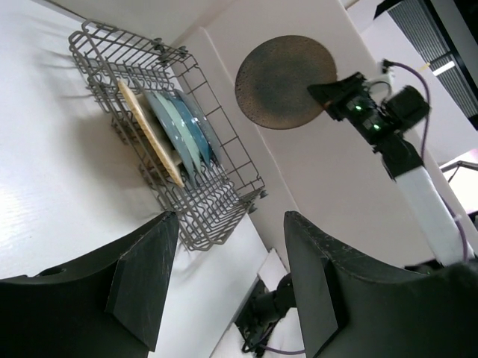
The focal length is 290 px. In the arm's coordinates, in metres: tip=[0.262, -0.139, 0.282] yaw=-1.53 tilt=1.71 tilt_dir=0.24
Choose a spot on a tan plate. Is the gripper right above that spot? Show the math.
Tan plate: at (150, 124)
Where the gripper would land: left of the image
Offset right in the image ≈ -0.001 m
Offset up in the image ≈ 0.302 m
Image right, in the arm's axes = (cos(yaw), sin(yaw)) = (cos(-1.53), sin(-1.53)) = (0.041, -0.999)
Image up, in the arm's axes = (-sin(yaw), cos(yaw)) = (0.999, 0.041)
Move = offset right × image right + offset up × image up = -0.001 × (0.041, -0.999) + 0.302 × (0.999, 0.041) = (0.302, 0.013) m
Goal = tip + move = (0.262, -0.139) + (0.302, 0.013) = (0.564, -0.126) m
Length of the move = √(0.302² + 0.013²) = 0.302 m
Lined up (within 0.02 m)? 0.302 ≥ 0.02, so no
